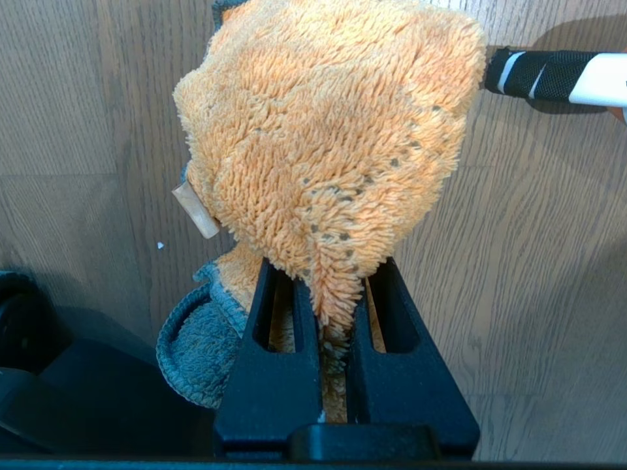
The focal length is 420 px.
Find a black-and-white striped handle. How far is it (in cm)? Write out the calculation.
Position in the image: (529, 74)
Endpoints: (540, 98), (543, 51)
Size in the image = √((543 − 540)² + (98 − 51)²) = 47 px
Physical size ≈ 3.3 cm
Depth = focal length × physical size / size in the image = 420 × 3.3 / 47 = 29.5 cm
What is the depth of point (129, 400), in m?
0.44
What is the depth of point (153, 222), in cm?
44.7
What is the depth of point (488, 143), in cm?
39.9
